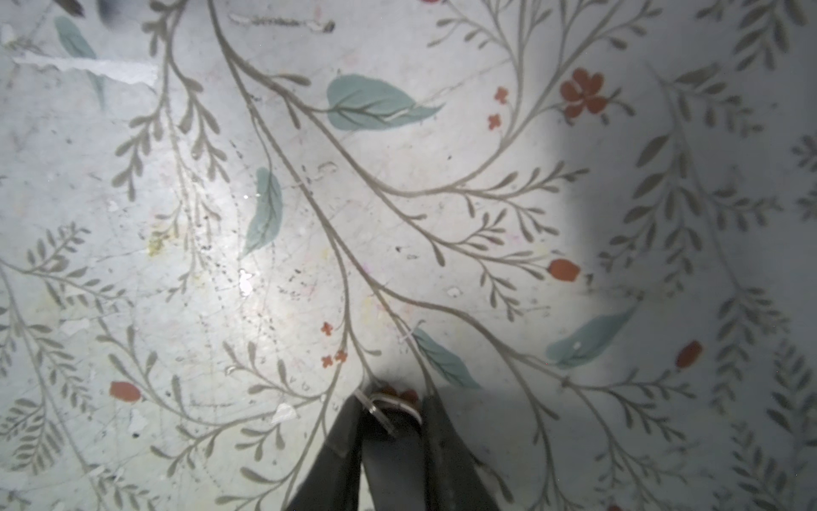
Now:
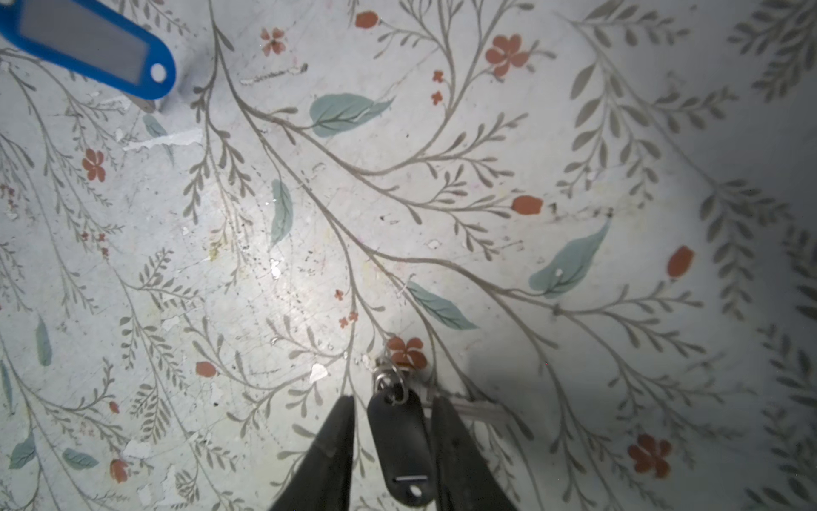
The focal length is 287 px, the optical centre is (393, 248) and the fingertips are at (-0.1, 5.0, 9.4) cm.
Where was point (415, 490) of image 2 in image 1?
out of view
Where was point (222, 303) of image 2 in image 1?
[161, 313]
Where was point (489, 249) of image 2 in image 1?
[514, 309]
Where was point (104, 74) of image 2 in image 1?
out of view
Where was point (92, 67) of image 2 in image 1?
out of view
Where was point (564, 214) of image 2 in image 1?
[598, 287]
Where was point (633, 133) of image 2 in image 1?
[684, 219]
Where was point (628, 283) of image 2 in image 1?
[638, 366]
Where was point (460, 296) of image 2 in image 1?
[471, 354]
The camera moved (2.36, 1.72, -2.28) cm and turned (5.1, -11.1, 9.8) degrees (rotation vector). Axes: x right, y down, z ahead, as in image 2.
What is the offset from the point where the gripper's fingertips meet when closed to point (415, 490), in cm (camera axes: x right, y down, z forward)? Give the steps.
In image 1: out of view, so can't triangulate
Estimated depth ≈ 9.1 cm
Right of the camera ≈ 0.7 cm
Down from the camera ≈ 7.2 cm
From the fingertips = (right, down, depth) − fingertips = (0.7, 7.2, 9.1) − (-0.1, 5.0, 9.4) = (0.8, 2.2, -0.3) cm
Between the fingers? maybe
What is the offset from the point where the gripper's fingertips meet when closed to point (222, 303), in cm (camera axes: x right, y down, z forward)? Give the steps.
In image 1: (161, 313)
Lens distortion: small
With the camera's turn undone = (161, 313) rotated by (-5.1, 11.1, -9.8) degrees = (251, 362)
Disparity in y = 362 − 303 = 59 px
Pixels from centre = 362 − 248 = 114 px
Depth = (focal length × move down − pixels from centre × move ahead) / disparity = (287 × 1.72 − 114 × (-2.28)) / 59 = (493.64 − (-259.92)) / 59 = 753.56 / 59 = 12.8 cm
Right of the camera ≈ -7.6 cm
Down from the camera ≈ 2.3 cm
From the fingertips = (right, down, depth) − fingertips = (-7.6, 2.3, 12.8) − (-0.1, 5.0, 9.4) = (-7.5, -2.7, 3.4) cm
Between the fingers? no
